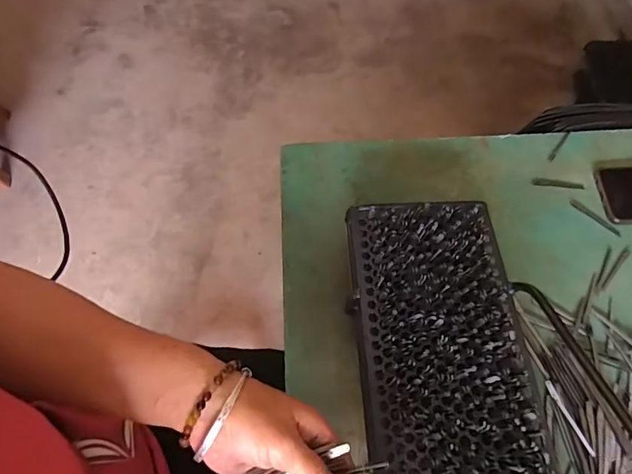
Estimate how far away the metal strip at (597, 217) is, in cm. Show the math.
Edges: (570, 200), (620, 234)
True size ≈ 7.4 cm
Size in the image = √((620 − 570)² + (234 − 200)²) = 60 px
Focal length ≈ 430 px
Distance = focal length × true size / size in the image = 430 × 7.4 / 60 = 53.0 cm
